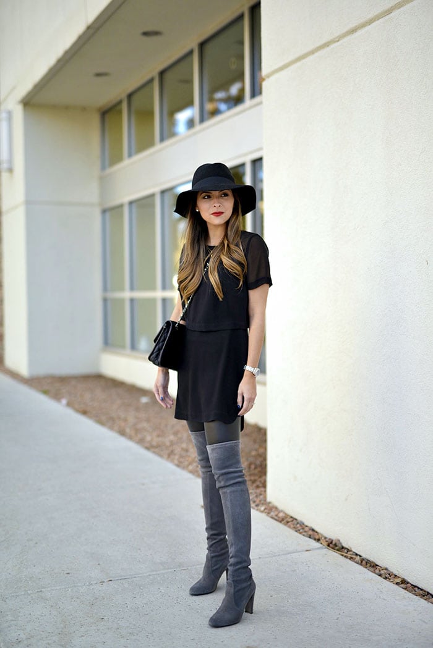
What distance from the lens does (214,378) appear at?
11.2 feet

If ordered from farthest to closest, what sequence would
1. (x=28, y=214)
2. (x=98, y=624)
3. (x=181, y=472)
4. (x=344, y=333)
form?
(x=28, y=214) > (x=181, y=472) > (x=344, y=333) > (x=98, y=624)

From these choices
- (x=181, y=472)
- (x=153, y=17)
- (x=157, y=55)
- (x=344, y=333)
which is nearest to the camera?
(x=344, y=333)

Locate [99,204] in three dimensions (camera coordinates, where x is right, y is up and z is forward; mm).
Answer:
(-1860, 1914, 12359)

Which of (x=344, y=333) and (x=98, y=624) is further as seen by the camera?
(x=344, y=333)

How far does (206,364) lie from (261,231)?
4424 mm

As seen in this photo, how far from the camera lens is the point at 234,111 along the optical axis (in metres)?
8.05

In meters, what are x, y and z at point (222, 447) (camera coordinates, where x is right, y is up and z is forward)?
(0.03, -0.54, 3.40)

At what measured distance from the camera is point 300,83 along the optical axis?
4594 millimetres

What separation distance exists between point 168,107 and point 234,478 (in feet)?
24.8

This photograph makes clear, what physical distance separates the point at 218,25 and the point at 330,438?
558 cm

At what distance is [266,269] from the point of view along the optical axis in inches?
135

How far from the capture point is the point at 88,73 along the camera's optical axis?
10.2 meters

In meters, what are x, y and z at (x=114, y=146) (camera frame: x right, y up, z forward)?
(-1.58, 2.74, 11.95)

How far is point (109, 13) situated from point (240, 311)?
542 cm

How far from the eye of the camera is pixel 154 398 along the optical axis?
9812mm

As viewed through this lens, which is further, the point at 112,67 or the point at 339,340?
the point at 112,67

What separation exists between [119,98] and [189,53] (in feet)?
7.98

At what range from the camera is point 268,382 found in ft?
16.4

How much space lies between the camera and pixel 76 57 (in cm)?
940

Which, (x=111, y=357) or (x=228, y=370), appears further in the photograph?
(x=111, y=357)

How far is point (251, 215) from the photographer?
7.70 meters

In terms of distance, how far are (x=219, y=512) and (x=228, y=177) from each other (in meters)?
1.55
